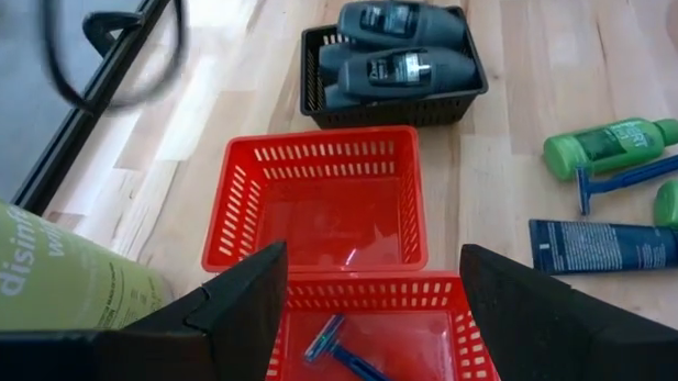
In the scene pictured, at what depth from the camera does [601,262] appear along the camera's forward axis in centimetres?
24.4

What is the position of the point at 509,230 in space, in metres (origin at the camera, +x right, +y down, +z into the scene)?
(0.135, 0.031, 0.279)

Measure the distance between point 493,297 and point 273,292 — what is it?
0.06 metres

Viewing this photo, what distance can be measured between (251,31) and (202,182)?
221mm

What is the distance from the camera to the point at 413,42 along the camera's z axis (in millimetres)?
310

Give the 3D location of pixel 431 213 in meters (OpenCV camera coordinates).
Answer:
(0.077, 0.019, 0.297)

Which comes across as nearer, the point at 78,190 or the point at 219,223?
the point at 219,223

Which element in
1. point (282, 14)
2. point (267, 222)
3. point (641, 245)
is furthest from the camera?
point (282, 14)

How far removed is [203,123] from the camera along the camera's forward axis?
0.39 m

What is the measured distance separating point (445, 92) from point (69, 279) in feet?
0.94

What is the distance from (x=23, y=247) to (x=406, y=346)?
229 mm

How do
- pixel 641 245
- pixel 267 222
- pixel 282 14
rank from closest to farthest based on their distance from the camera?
pixel 641 245
pixel 267 222
pixel 282 14

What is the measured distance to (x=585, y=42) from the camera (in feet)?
1.18

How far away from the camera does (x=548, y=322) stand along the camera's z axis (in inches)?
2.65

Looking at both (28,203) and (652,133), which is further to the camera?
(28,203)

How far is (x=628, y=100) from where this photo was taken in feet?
1.05

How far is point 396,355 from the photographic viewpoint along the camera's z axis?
24.6 cm

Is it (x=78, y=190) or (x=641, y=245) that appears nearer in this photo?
(x=641, y=245)

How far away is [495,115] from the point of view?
1.097ft

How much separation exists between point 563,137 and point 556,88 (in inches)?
3.20

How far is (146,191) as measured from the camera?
1.159ft

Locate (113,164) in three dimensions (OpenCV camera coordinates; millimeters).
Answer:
(-239, -28, 378)

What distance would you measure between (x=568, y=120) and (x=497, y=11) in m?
0.17
